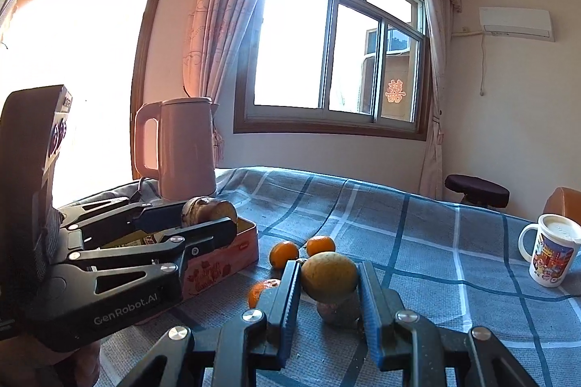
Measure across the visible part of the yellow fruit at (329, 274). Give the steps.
Actual size ≈ 2.4 cm
Edges: (329, 251), (329, 303)
Apparent size = 303 - 251 = 52 px
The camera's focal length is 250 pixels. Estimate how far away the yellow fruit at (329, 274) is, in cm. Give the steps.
Distance from the camera = focal length * actual size / apparent size = 250 * 2.4 / 52 = 11.5 cm
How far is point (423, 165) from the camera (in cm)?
237.1
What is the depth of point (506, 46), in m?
1.595
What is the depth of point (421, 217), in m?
0.438
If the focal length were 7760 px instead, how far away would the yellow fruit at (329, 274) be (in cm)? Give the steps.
Distance from the camera = focal length * actual size / apparent size = 7760 * 2.4 / 52 = 358.2 cm
